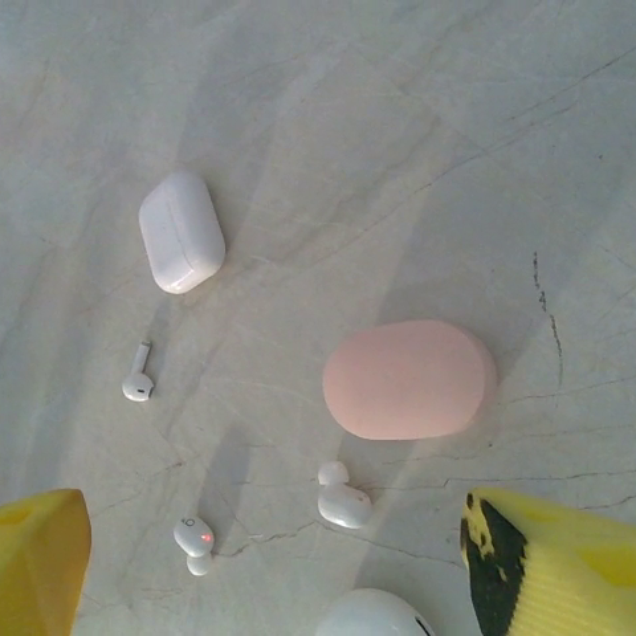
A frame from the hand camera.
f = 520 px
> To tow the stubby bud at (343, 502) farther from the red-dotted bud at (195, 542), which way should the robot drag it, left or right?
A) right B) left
A)
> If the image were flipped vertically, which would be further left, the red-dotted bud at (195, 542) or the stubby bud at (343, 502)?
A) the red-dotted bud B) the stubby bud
A)
